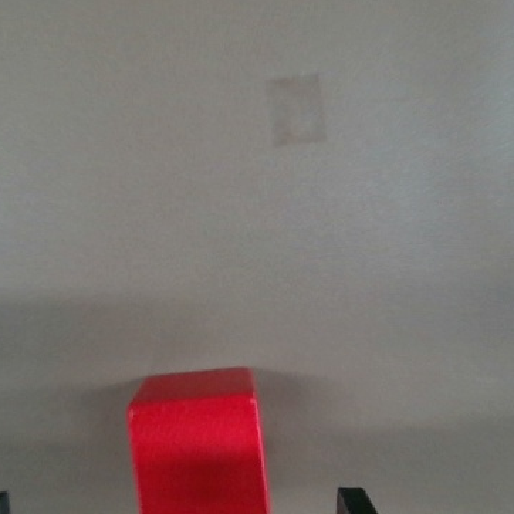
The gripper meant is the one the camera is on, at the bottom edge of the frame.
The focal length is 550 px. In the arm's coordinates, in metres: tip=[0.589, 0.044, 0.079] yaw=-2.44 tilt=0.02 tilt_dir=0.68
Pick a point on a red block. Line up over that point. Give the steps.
Red block: pixel (193, 420)
Spot straight below the gripper: (186, 449)
Gap right in the image ≈ 0.003 m
Gap up in the image ≈ 0.011 m
Image right, in the arm's axes = (cos(yaw), sin(yaw)) = (cos(-2.44), sin(-2.44)) = (-0.764, -0.645)
Image up, in the arm's axes = (-sin(yaw), cos(yaw)) = (0.645, -0.764)
Move = gap right × image right + gap up × image up = 0.003 × (-0.764, -0.645) + 0.011 × (0.645, -0.764) = (0.005, -0.010) m
Target = tip + move = (0.589, 0.044) + (0.005, -0.010) = (0.594, 0.034) m
Length of the move = √(0.005² + (-0.010)²) = 0.011 m
Lined up already (within 0.02 m)? 0.011 < 0.02, so yes
